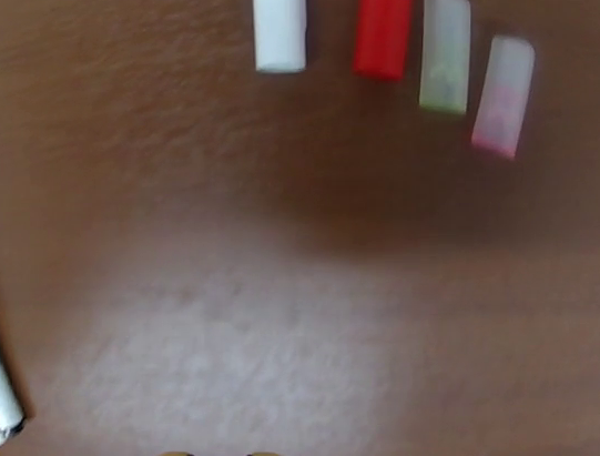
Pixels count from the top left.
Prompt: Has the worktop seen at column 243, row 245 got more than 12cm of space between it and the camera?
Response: Yes.

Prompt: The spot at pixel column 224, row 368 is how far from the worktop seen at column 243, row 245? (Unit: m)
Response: Roughly 0.048m.

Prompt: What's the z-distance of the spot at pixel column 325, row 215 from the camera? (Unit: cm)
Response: Roughly 15.2cm.

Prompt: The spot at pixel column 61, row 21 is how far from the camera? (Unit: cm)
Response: Roughly 14.6cm.

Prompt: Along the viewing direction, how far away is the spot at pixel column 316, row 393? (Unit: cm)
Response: Roughly 16.5cm.

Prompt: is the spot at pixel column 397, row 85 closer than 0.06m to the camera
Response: No.

